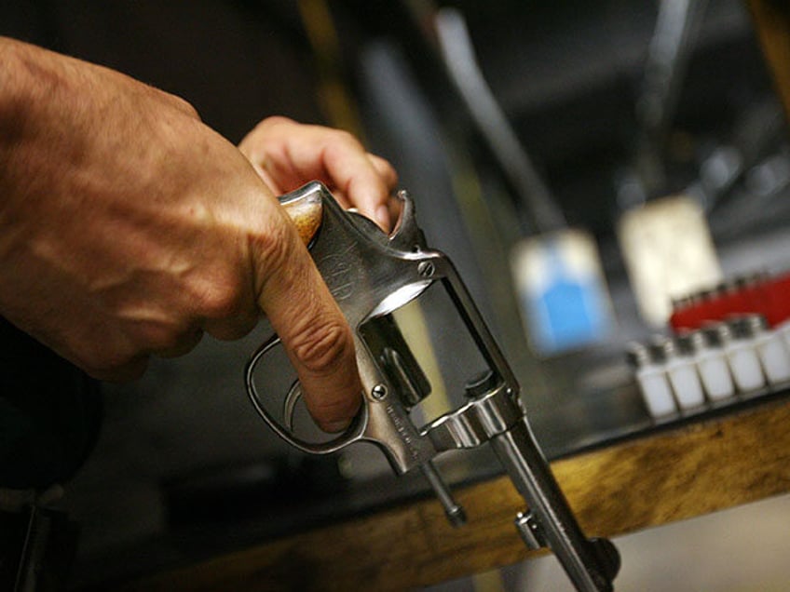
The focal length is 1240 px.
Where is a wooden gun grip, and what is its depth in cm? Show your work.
Pixel: (305, 215)
Edges: (297, 198), (312, 238)
Apparent size = sqrt((312 - 297)**2 + (238 - 198)**2) = 43 px
Real size ~ 1.5 cm
Depth = focal length * real size / apparent size = 1240 * 1.5 / 43 = 43.3 cm
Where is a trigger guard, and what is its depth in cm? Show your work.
Pixel: (291, 407)
Edges: (245, 369), (345, 447)
Apparent size = sqrt((345 - 245)**2 + (447 - 369)**2) = 127 px
Real size ~ 4.5 cm
Depth = focal length * real size / apparent size = 1240 * 4.5 / 127 = 43.9 cm
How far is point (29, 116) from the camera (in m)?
0.370
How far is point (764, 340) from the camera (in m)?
0.670
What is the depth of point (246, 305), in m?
0.408
